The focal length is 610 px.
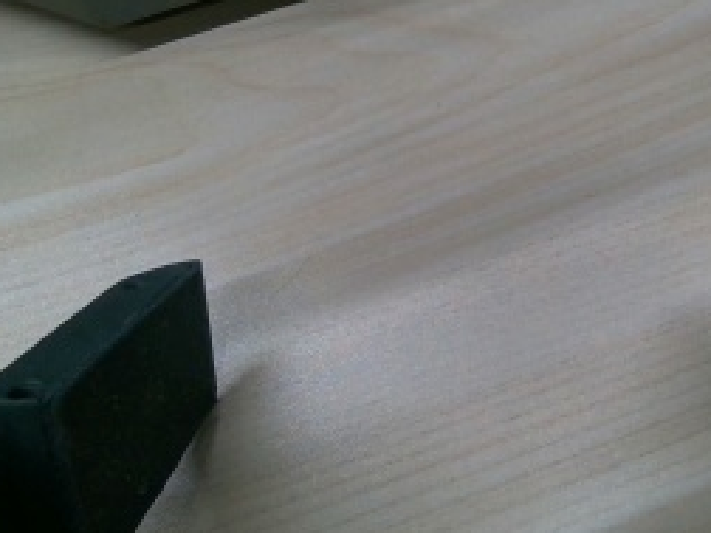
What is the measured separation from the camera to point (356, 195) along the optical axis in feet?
0.551

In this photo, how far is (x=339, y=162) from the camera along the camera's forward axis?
0.175m

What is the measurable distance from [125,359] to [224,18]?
16.5 cm

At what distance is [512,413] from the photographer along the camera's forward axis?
13.2cm

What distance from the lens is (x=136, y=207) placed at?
6.90 inches

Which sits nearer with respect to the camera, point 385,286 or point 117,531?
point 117,531

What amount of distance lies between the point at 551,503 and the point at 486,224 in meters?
0.070

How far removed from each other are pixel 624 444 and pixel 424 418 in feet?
0.142

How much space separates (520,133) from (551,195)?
0.023 meters

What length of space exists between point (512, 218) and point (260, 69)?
95 millimetres

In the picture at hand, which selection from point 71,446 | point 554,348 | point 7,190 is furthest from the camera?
point 7,190

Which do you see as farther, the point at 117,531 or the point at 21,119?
the point at 21,119

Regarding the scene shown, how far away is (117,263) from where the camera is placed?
0.167 metres

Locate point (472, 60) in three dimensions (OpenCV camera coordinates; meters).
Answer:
(0.037, -0.065, 0.190)

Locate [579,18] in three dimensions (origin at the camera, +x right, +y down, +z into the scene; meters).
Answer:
(0.074, -0.082, 0.194)

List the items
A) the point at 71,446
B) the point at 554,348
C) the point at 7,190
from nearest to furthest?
the point at 71,446
the point at 554,348
the point at 7,190

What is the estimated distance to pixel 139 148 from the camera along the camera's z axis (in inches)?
7.35

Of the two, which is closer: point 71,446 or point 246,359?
point 71,446

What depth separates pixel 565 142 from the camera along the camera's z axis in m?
0.169

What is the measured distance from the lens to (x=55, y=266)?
169mm

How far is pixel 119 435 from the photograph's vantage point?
0.079m

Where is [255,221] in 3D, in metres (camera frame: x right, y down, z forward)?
(-0.026, -0.012, 0.168)

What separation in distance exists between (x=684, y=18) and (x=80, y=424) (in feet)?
0.678
